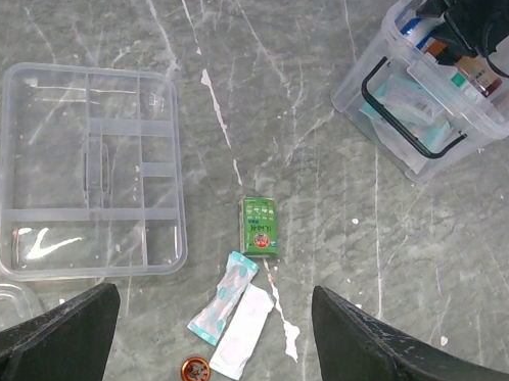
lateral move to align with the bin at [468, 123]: 22 cm right
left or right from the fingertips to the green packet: right
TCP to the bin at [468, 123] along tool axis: 25 cm
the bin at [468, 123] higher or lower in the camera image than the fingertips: higher
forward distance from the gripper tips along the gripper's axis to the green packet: 18 cm
